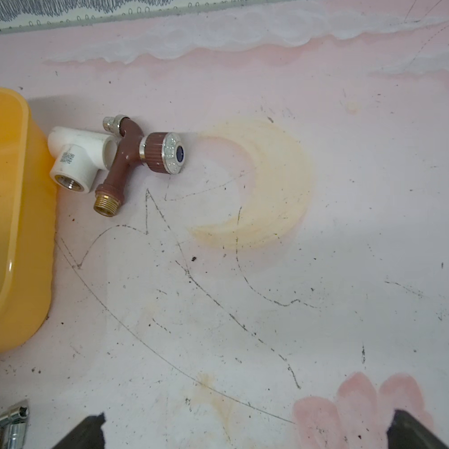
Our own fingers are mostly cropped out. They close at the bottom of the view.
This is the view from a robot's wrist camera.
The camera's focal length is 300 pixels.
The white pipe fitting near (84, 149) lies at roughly 0.30 m from the camera.
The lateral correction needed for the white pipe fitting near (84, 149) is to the left.
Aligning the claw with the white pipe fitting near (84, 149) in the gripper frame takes 0.16 m left and 0.04 m up.
